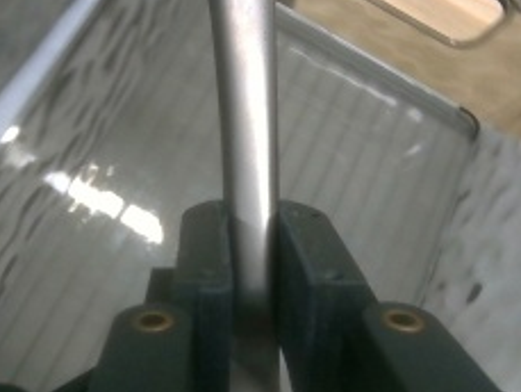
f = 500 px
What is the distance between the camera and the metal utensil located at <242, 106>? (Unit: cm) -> I'd estimate 8.6 centimeters.
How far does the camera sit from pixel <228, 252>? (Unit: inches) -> Close to 3.2 inches.
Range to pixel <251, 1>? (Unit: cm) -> 8.5 centimeters or so.
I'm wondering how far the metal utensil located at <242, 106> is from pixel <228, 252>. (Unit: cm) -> About 2.5 centimeters apart.
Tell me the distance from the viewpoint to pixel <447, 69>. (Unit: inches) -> Close to 9.0 inches.
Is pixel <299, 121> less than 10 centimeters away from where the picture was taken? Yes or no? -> No
